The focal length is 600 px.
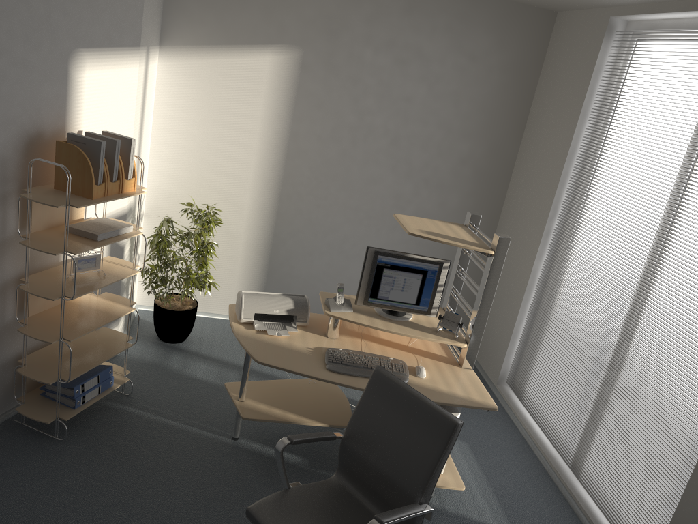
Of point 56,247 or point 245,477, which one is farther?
point 245,477

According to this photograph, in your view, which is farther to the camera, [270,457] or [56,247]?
[270,457]

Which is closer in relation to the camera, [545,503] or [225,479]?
[225,479]

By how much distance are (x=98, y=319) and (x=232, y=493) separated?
1255mm

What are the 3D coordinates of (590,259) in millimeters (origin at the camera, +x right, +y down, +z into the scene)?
(1618, -16, 4048)

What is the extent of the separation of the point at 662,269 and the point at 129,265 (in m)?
3.12

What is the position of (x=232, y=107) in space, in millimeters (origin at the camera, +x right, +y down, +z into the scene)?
(-911, -1203, 4709)

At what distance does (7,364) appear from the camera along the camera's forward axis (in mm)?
3423

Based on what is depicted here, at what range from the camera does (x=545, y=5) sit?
4.61 metres

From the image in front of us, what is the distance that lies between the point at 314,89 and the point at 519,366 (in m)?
2.72

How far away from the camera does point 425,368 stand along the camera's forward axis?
3.51m

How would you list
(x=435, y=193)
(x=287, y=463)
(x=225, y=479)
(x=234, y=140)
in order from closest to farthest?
(x=225, y=479) → (x=287, y=463) → (x=234, y=140) → (x=435, y=193)

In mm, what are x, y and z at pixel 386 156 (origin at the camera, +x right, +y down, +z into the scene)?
(309, -875, 5020)

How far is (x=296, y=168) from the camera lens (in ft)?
16.2

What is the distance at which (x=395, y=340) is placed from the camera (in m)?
3.80

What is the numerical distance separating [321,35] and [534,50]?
5.70ft

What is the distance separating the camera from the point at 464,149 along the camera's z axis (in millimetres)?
5099

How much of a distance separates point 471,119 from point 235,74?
194cm

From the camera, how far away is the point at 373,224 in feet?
17.1

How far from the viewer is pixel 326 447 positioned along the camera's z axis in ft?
12.6

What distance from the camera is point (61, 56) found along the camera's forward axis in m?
3.18

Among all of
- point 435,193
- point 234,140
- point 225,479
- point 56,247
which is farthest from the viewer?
point 435,193

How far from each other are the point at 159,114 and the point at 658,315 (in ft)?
12.2
